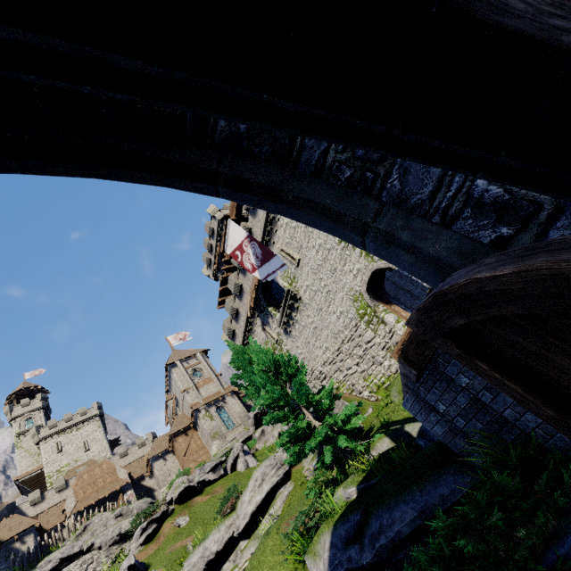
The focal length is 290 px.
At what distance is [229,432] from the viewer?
37.4 m

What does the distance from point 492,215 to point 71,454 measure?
242 ft

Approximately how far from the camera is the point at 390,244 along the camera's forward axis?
241 cm

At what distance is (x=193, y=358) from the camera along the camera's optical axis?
151 ft

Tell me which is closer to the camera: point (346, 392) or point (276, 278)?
point (346, 392)

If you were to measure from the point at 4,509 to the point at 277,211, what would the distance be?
2556 inches

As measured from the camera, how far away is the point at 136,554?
19828 mm

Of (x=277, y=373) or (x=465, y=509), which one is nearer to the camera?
(x=465, y=509)

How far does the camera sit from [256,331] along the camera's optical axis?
95.1 ft

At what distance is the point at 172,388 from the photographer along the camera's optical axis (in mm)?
44969

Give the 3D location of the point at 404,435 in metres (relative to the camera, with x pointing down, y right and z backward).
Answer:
(5.75, 4.55, -10.91)

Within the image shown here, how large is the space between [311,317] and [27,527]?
37876 millimetres

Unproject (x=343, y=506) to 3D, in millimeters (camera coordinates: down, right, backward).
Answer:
(6254, 1630, -8086)

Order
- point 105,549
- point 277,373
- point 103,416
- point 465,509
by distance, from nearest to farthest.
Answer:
1. point 465,509
2. point 277,373
3. point 105,549
4. point 103,416

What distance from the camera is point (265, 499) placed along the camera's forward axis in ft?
48.7

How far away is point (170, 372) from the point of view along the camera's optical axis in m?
43.8

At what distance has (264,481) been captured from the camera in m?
15.5

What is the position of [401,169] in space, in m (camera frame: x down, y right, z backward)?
(-0.97, 0.97, -2.38)

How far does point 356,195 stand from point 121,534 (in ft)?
116

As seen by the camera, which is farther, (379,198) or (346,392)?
(346,392)

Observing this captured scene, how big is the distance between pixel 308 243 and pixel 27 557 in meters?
35.6

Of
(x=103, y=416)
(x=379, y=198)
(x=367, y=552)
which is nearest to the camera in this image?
(x=379, y=198)

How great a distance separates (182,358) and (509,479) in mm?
46356
